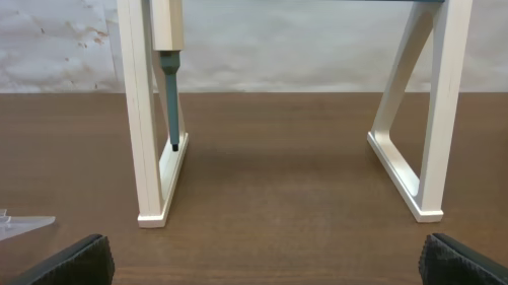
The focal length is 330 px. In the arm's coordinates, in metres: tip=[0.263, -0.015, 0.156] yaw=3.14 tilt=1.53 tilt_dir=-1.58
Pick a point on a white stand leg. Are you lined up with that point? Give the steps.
White stand leg: at (446, 15)
Where the gripper would land if it went straight down: below the picture
Gap right in the picture ~ 0.154 m
Gap up in the picture ~ 0.234 m
Picture right, in the arm's axes = (cos(yaw), sin(yaw)) = (cos(3.14), sin(3.14)) = (-1.000, 0.002)
Picture up, in the arm's axes = (-sin(yaw), cos(yaw)) = (-0.002, -1.000)
Move = gap right * picture right + gap up * picture up = 0.154 * (-1.000, 0.002) + 0.234 * (-0.002, -1.000) = (-0.154, -0.234) m
Target = tip + move = (0.263, -0.015) + (-0.154, -0.234) = (0.109, -0.249) m
Length of the move = sqrt((-0.154)**2 + (-0.234)**2) = 0.280 m
Lined up (within 0.02 m)? 0.280 >= 0.02, so no
